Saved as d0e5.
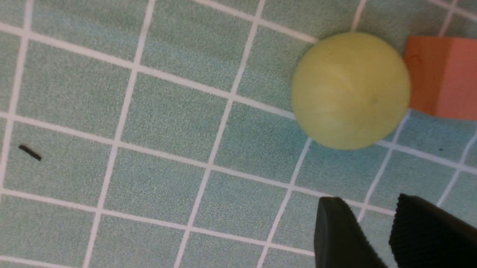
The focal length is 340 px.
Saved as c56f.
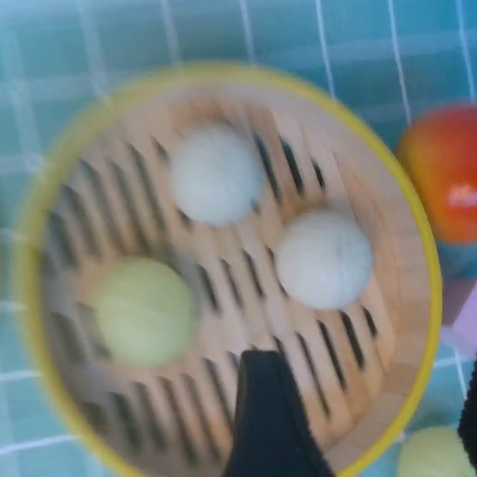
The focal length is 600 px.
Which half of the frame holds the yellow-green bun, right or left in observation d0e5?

right

